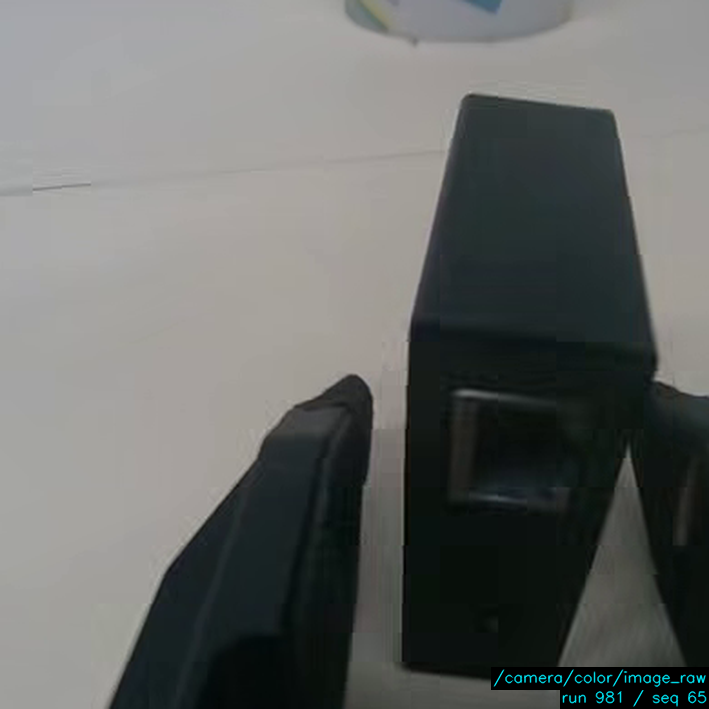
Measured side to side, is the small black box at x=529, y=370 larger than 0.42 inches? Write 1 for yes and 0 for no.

1

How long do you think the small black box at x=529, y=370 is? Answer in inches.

Around 3.4 inches

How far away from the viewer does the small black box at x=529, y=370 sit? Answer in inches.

Around 2.8 inches

